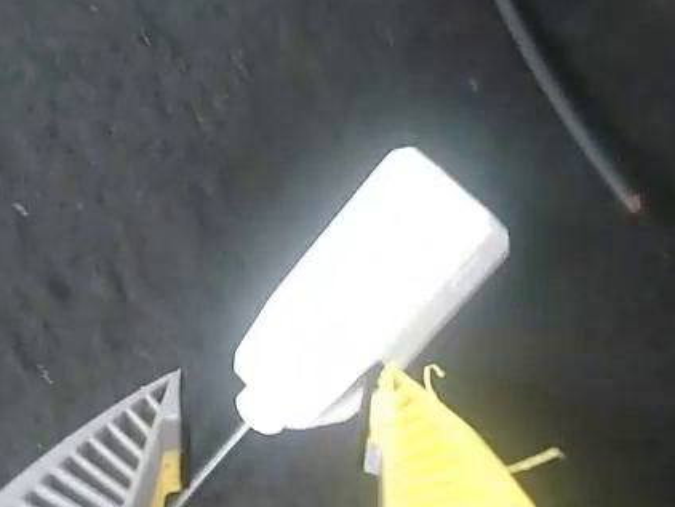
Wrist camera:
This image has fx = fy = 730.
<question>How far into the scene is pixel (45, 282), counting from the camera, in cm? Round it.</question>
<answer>16 cm, roughly.</answer>
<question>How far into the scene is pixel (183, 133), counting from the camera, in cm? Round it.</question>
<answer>15 cm, roughly.</answer>
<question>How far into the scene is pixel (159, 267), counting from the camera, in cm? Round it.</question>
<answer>15 cm, roughly.</answer>
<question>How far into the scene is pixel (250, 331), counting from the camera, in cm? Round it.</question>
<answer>14 cm, roughly.</answer>
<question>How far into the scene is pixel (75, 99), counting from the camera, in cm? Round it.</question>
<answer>15 cm, roughly.</answer>
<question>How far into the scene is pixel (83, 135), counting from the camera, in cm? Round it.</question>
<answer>15 cm, roughly.</answer>
